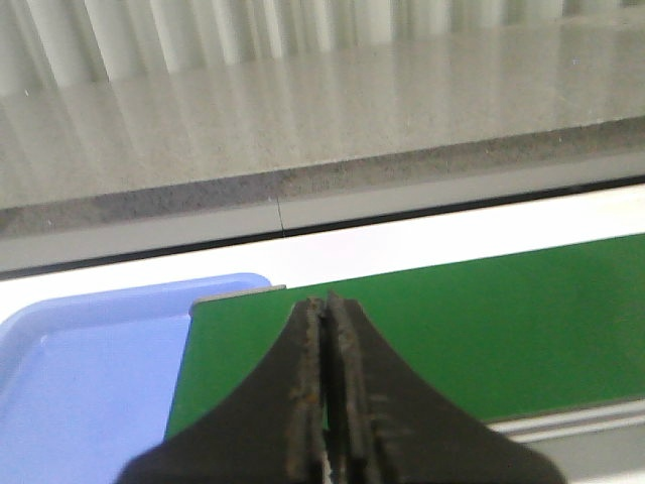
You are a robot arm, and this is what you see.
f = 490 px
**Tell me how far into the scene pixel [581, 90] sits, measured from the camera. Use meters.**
Around 0.629 m.

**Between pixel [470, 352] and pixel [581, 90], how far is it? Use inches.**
Around 18.1 in.

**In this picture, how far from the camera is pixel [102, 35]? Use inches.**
Around 38.2 in.

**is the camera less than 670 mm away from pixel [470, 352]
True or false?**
True.

